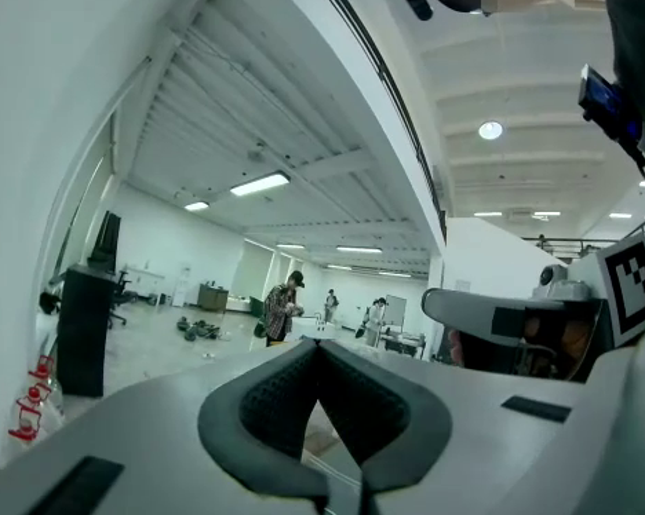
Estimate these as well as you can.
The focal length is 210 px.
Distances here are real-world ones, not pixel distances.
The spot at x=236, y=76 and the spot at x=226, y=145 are 1.10 meters apart.
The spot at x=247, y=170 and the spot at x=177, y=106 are 1.28 meters apart.
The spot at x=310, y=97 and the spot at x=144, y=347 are 3.50 meters apart.
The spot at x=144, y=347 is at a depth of 2.14 meters.
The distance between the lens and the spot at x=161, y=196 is 3.87 meters.
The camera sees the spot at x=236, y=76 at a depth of 1.25 meters.
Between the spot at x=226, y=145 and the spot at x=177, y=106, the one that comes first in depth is the spot at x=177, y=106.
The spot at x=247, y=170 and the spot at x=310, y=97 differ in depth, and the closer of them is the spot at x=310, y=97.
